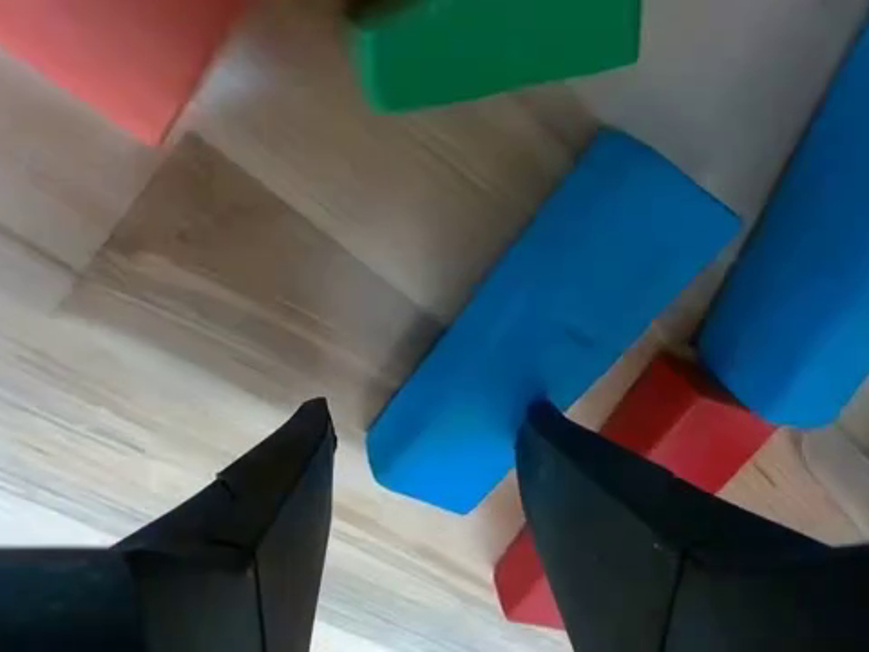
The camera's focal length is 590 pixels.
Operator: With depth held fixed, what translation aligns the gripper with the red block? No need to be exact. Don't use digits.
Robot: five centimetres to the right, then one centimetre down
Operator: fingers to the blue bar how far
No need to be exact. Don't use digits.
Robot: three centimetres
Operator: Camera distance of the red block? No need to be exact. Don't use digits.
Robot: twelve centimetres
